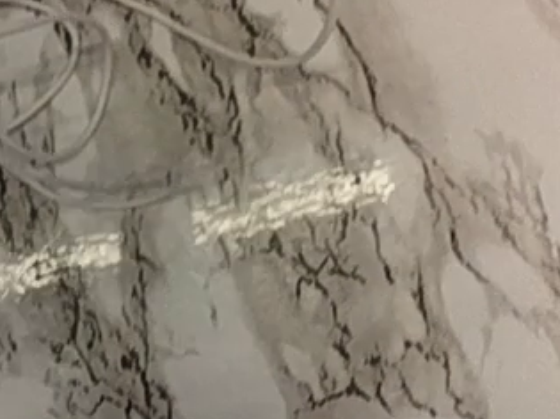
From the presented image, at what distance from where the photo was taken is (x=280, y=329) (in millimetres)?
146

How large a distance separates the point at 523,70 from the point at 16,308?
0.485ft

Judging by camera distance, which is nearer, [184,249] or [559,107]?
[184,249]

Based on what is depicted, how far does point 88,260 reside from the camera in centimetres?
13.7

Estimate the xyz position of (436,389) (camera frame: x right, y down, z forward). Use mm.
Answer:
(42, 46, 153)

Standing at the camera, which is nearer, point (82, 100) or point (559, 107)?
point (82, 100)

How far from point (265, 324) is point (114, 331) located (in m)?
0.036

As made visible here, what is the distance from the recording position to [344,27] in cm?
15.2

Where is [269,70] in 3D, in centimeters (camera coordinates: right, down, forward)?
(-0.2, -3.4, 14.8)

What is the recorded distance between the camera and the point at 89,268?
13.7 centimetres

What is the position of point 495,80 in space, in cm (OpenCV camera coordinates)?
(6.0, -3.4, 16.1)

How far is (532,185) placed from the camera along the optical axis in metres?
0.162

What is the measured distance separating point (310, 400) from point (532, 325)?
66mm

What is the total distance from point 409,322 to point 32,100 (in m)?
0.108

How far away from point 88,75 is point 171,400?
0.080 m

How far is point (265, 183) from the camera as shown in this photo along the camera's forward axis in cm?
14.6

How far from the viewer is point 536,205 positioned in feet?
0.530

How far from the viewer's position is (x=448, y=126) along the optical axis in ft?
0.515

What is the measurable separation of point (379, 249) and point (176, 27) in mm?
73

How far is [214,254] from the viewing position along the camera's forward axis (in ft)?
0.469

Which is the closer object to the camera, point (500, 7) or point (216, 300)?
point (216, 300)
